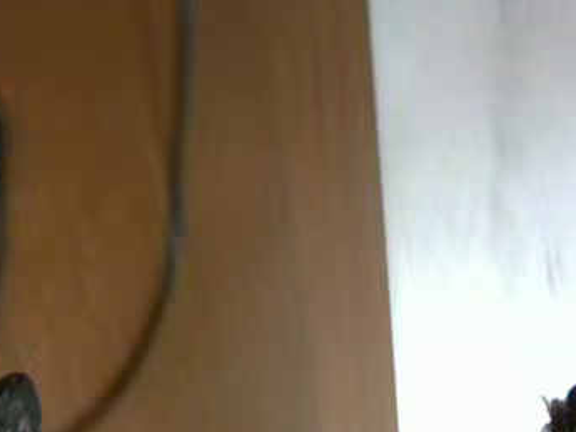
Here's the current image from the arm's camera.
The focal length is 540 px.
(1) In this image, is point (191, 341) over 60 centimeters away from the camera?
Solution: no
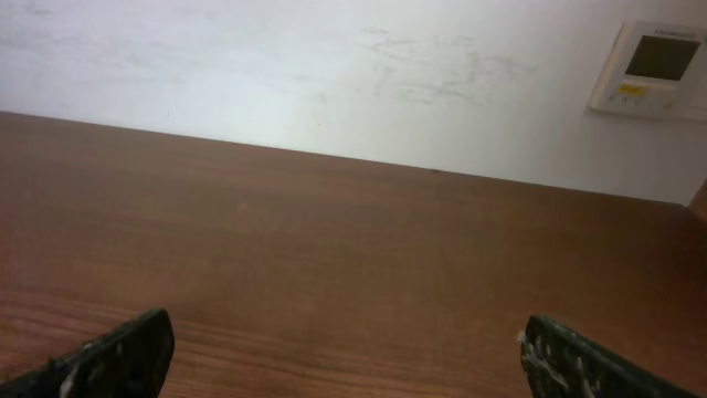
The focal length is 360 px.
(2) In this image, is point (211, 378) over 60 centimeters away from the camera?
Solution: no
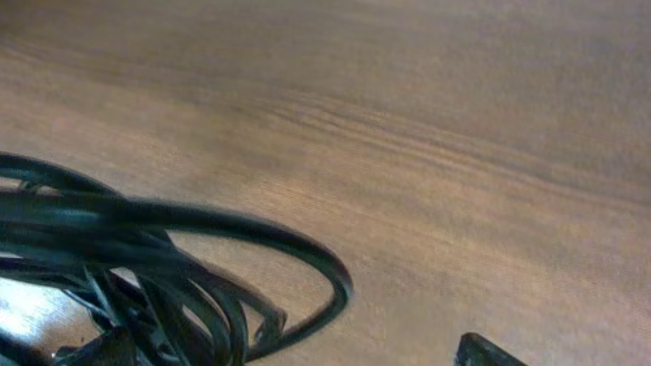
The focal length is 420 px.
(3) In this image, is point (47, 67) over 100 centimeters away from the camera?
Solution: no
